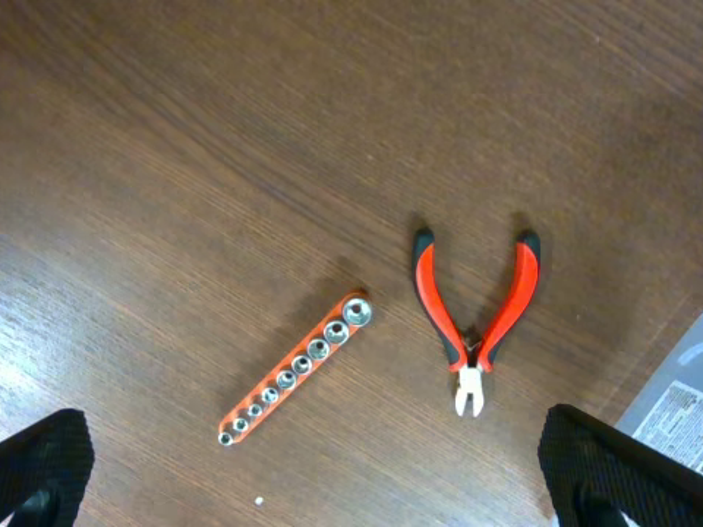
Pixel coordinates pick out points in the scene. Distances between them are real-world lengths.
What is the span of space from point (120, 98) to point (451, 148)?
19.7 centimetres

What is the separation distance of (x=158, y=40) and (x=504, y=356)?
0.28 metres

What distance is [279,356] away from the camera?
11.26 inches

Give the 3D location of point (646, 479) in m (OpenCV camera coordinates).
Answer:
(0.041, 0.030, 0.069)

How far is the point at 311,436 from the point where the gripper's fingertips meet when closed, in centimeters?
20.9

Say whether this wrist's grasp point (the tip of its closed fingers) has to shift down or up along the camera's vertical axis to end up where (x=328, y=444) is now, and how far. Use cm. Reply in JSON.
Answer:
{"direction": "down", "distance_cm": 7.7}

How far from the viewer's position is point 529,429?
0.29 metres

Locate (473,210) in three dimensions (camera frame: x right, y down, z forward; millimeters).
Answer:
(70, -31, 278)

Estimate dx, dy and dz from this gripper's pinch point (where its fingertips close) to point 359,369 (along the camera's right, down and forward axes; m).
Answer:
(0.012, 0.030, 0.191)

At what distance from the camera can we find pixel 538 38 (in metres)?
0.27

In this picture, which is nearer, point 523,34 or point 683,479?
point 683,479

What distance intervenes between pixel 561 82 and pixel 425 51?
0.255 feet

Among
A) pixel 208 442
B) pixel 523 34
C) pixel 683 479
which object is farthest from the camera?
pixel 208 442

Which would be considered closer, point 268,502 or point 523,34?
point 523,34

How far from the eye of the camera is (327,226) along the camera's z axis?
0.28m

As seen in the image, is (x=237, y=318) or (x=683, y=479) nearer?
(x=683, y=479)

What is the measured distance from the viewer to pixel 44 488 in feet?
0.25

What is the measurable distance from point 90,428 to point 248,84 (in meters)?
0.24

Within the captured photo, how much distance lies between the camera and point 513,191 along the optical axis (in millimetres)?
277

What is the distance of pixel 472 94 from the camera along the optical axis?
27.3cm

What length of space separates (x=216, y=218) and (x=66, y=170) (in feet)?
0.32

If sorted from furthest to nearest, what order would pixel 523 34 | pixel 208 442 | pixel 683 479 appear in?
pixel 208 442 > pixel 523 34 > pixel 683 479

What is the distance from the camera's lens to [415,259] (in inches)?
10.74

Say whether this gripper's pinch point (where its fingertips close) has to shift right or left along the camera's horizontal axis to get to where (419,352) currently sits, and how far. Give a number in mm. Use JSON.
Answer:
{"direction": "right", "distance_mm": 47}

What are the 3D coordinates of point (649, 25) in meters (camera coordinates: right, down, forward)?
(0.163, -0.131, 0.270)

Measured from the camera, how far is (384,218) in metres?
0.28

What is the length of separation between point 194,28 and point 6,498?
0.884 ft
